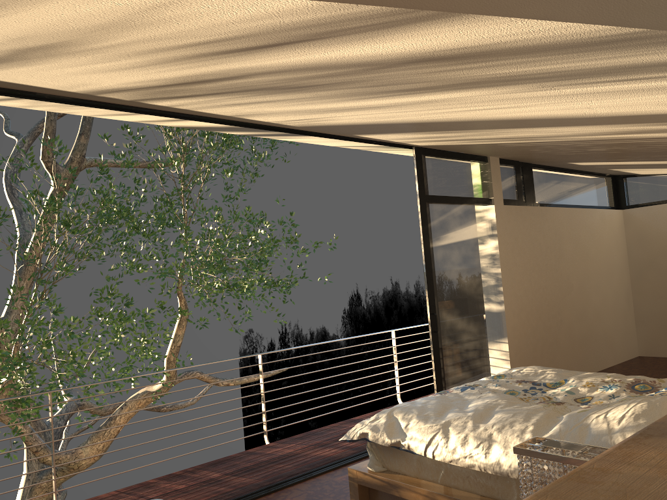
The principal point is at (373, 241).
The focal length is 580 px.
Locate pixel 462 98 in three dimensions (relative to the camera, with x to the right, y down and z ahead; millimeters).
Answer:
(456, -731, 2945)

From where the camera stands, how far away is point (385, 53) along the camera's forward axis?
7.01ft

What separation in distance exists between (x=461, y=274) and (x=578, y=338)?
7.16 ft

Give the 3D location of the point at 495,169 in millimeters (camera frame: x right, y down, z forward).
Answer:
(1240, -732, 5869)

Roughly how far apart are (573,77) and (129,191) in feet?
20.5

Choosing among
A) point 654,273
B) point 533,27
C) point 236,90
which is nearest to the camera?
point 533,27

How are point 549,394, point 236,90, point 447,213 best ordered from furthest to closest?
1. point 447,213
2. point 549,394
3. point 236,90

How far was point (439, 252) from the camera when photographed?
5.19 metres

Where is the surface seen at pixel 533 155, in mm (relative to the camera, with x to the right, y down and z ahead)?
(1560, -840, 5610)

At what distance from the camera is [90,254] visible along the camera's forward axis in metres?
7.53

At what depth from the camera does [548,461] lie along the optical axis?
154cm

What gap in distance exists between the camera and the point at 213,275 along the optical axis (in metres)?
7.94

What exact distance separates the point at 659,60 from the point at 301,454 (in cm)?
376

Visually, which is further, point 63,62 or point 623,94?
point 623,94

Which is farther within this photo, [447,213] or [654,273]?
[654,273]

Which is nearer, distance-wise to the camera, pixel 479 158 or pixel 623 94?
pixel 623 94

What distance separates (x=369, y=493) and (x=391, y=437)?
45 cm

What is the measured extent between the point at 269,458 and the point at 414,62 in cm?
345

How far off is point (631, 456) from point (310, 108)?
2665mm

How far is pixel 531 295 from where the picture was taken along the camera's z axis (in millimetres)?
6093

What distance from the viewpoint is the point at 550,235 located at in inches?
255

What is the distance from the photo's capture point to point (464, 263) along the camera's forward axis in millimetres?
5425

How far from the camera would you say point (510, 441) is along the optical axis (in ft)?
8.78
